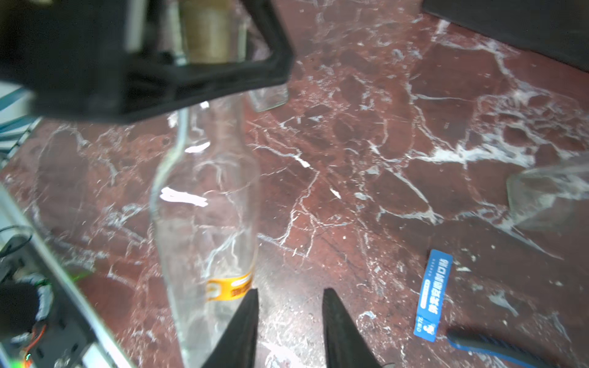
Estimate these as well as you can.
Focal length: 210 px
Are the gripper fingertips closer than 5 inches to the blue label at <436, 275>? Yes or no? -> No
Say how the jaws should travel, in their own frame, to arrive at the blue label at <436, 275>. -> 5.8 inches to the right; 3.4 inches down; 3.4 inches forward
